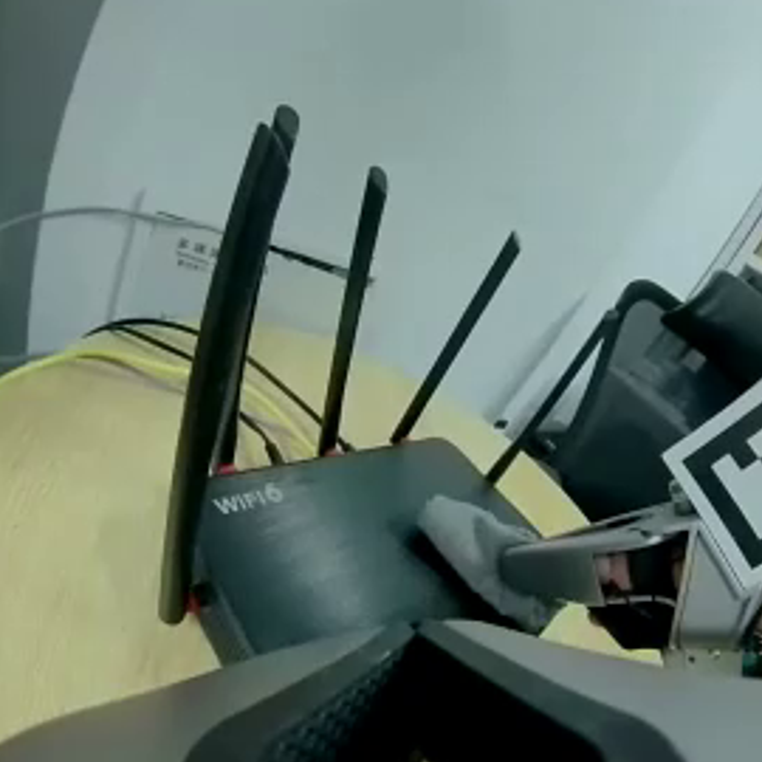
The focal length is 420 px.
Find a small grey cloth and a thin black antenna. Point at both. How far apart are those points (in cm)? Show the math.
Small grey cloth: pixel (467, 534), depth ≈ 26.2 cm
Thin black antenna: pixel (512, 249), depth ≈ 29.4 cm
Offset across the image ≈ 19.8 cm
Depth offset = 29.4 − 26.2 = 3.2 cm
Distance = √(offset across the image² + depth offset²) = √(19.8² + 3.2²) = 20.1 cm
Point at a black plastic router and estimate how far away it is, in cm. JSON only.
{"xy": [286, 554], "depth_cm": 20.6}
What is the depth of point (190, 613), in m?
0.191
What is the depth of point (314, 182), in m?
0.457
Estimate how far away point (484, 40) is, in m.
0.429
